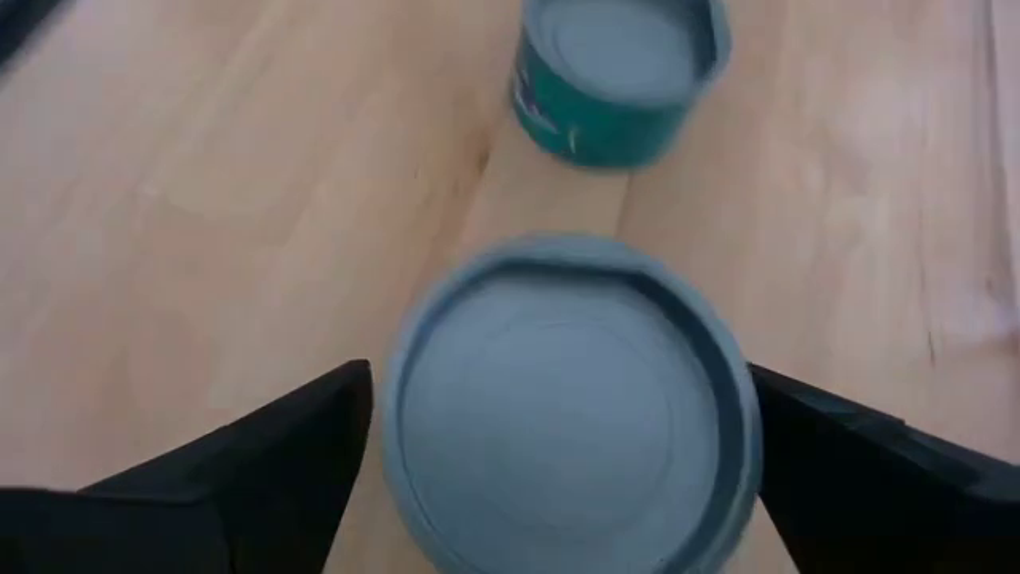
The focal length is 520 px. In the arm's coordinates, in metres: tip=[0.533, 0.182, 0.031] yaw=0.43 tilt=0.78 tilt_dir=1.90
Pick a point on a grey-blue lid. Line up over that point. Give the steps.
Grey-blue lid: pixel (569, 402)
Where the gripper would land: (555, 377)
Offset right in the picture ~ -0.001 m
Offset up in the picture ~ -0.009 m
Picture right, in the arm's axes = (cos(yaw), sin(yaw)) = (cos(0.43), sin(0.43)) = (0.909, 0.417)
Picture up, in the arm's axes = (-sin(yaw), cos(yaw)) = (-0.417, 0.909)
Move = offset right * picture right + offset up * picture up = -0.001 * (0.909, 0.417) + (-0.009) * (-0.417, 0.909) = (0.003, -0.009) m
New position = tip + move = (0.533, 0.182) + (0.003, -0.009) = (0.536, 0.173) m
Length of the move = sqrt(0.003**2 + (-0.009)**2) = 0.009 m
Lined up to begin with (within 0.02 m)? 0.009 < 0.02, so yes
